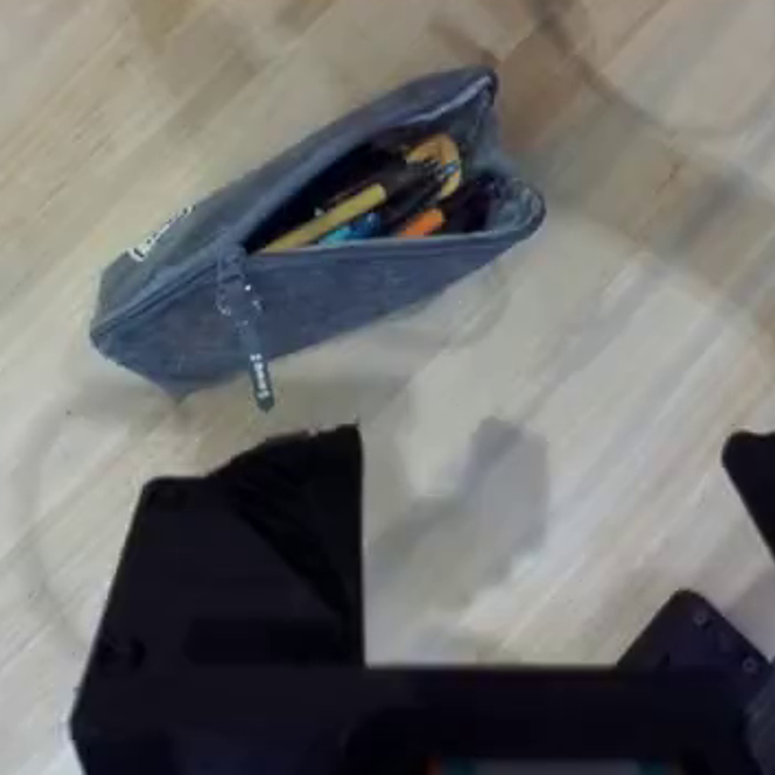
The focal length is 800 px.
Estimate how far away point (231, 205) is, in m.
0.361
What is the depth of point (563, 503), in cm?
45.8
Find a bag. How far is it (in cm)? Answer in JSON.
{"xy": [211, 306], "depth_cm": 36.3}
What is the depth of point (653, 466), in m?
0.467
